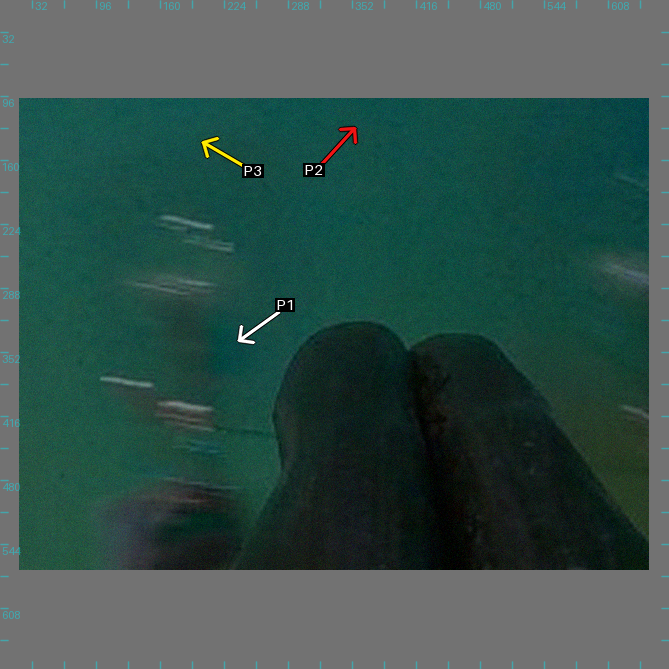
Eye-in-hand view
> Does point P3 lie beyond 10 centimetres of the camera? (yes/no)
Yes.
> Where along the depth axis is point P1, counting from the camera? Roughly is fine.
16 centimetres.
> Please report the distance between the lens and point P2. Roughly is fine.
14 centimetres.
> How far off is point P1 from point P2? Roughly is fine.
4 centimetres.
